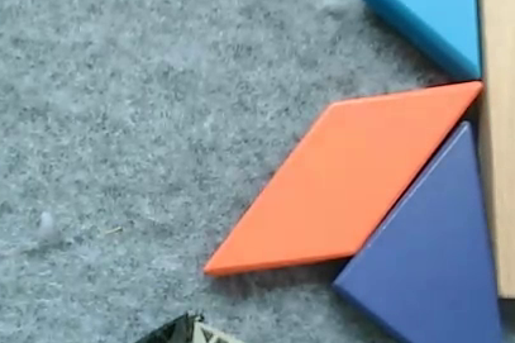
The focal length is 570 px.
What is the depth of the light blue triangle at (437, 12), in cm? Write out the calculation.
True size ~ 2.2 cm
Edges: (373, 12), (477, 12)
Size in pixels = 477 - 373 = 104 px
Depth = focal length * true size / size in pixels = 570 * 2.2 / 104 = 12.1 cm
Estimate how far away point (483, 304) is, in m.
0.12
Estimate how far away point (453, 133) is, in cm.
12.8
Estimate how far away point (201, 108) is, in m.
0.14
